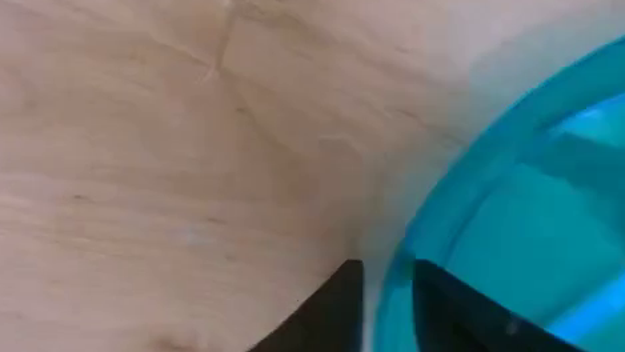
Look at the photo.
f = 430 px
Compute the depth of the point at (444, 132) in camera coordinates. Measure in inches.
3.5 inches.

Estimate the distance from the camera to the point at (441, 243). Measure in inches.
4.0 inches.

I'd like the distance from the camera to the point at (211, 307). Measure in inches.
3.7 inches.

